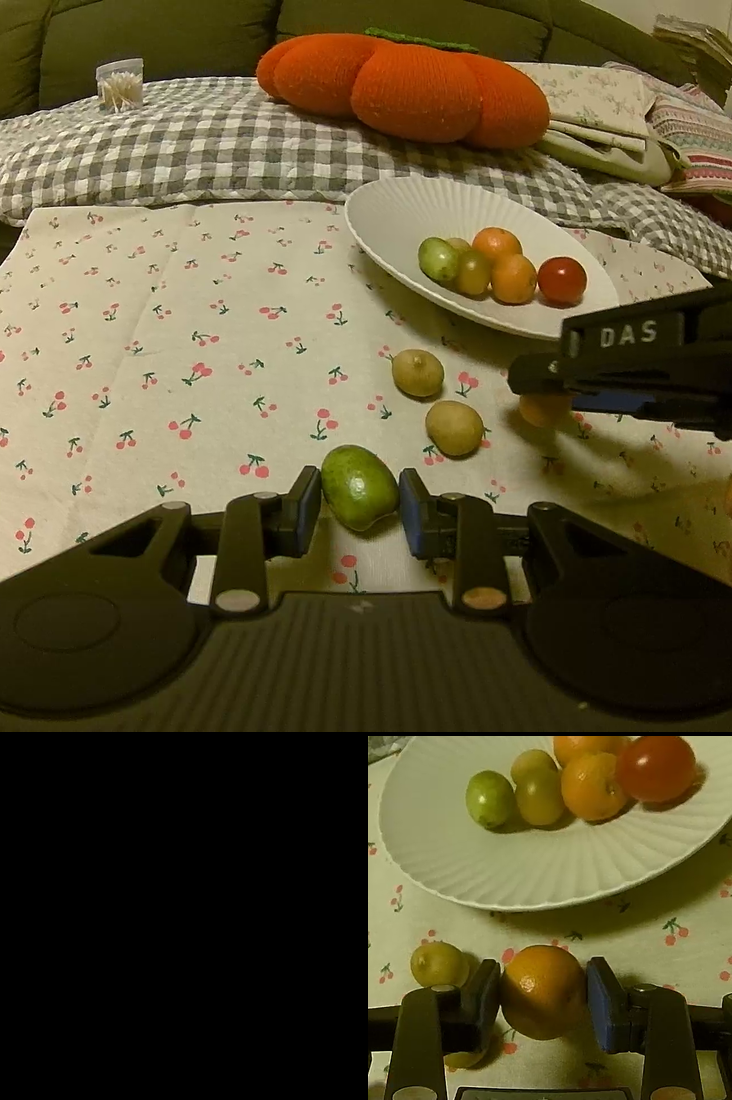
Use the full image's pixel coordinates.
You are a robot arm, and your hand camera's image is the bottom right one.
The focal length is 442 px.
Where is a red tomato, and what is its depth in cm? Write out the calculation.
Position in the image: (655, 766)
Opposite edges: (638, 736), (674, 801)
Size in pixels = sqrt((674 - 638)^2 + (801 - 736)^2) = 74 px
Real size: about 3.4 cm
Distance from the camera = focal length * real size / size in pixels = 442 * 3.4 / 74 = 20.3 cm
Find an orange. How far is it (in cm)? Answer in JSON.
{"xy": [543, 991], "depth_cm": 12.3}
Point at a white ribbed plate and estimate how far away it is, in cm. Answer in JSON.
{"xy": [545, 869], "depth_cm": 19.9}
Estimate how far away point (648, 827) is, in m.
0.199
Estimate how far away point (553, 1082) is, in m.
0.158
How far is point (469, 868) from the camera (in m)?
0.206
